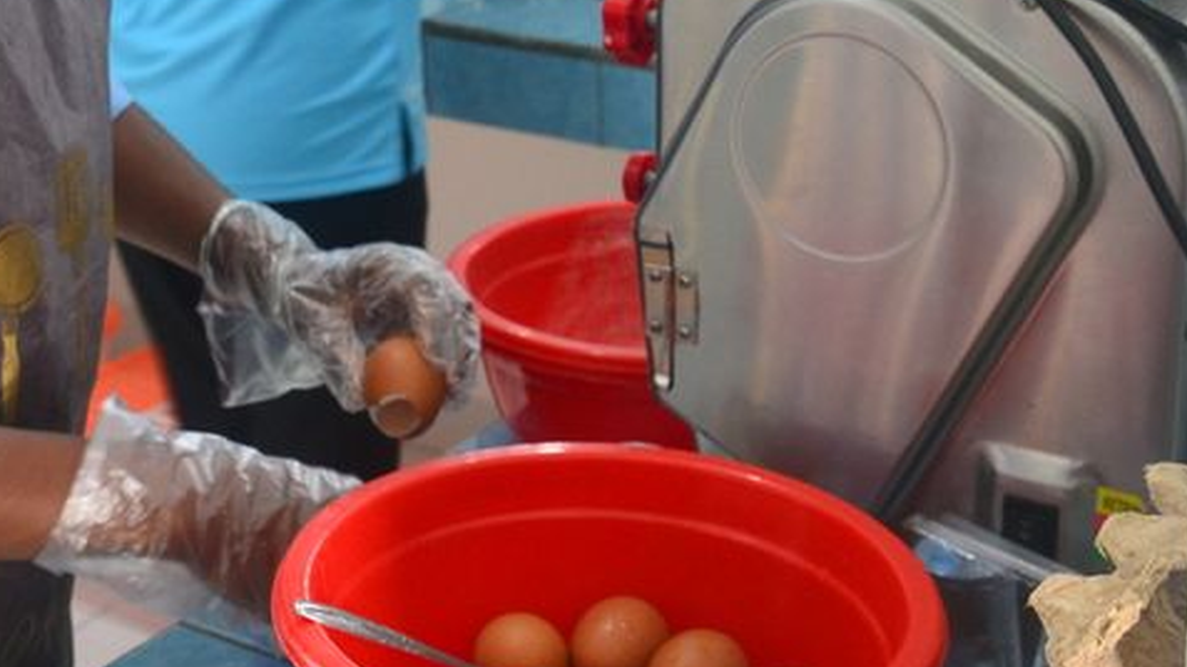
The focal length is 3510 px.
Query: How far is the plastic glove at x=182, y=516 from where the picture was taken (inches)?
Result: About 76 inches
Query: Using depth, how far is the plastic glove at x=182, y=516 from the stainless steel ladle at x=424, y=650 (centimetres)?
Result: About 21 centimetres
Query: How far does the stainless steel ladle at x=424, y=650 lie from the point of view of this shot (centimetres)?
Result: About 178 centimetres
